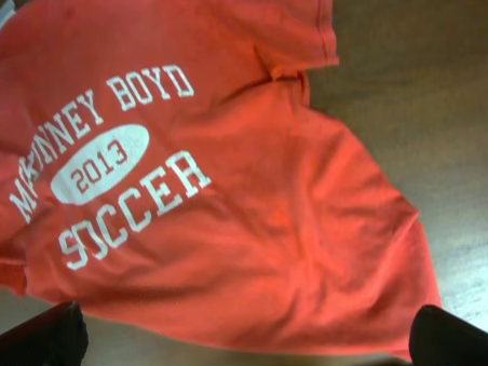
* **the orange T-shirt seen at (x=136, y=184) horizontal side vs hand:** left
* **fingers to the orange T-shirt forward along the tool axis:** 0.318 meters
